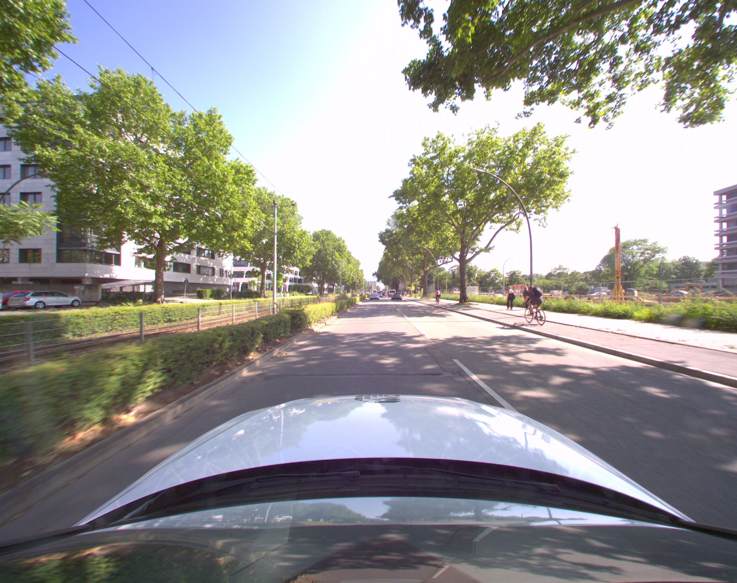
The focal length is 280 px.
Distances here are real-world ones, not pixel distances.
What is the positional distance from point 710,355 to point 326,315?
1348cm

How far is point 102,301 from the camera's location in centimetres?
2534

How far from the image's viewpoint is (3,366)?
5627 millimetres

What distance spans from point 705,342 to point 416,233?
2718 cm

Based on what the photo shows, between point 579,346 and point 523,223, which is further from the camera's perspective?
point 523,223

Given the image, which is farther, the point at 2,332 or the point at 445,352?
the point at 2,332

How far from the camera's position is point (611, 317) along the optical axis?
44.9 ft

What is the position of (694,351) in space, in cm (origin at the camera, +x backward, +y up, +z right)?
(-646, -142, 752)

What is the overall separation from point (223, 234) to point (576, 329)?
108 ft

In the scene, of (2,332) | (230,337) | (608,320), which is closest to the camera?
(230,337)

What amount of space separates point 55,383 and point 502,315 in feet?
58.9

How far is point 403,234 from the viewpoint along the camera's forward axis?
1311 inches

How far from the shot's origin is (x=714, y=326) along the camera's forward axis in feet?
32.0

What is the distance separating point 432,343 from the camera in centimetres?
804

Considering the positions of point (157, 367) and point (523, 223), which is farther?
point (523, 223)

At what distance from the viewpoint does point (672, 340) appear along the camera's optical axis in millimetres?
7725

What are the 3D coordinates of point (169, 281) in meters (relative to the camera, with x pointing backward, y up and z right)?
(-44.21, 1.26, -32.77)

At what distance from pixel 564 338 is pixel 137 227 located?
98.3 feet

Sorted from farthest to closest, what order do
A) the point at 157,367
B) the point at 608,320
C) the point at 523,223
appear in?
the point at 523,223 → the point at 608,320 → the point at 157,367

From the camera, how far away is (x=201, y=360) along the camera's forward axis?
441 centimetres

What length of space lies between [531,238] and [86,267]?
45379 mm

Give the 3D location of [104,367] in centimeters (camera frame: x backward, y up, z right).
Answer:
(-291, -81, -284)

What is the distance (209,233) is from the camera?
83.8 ft
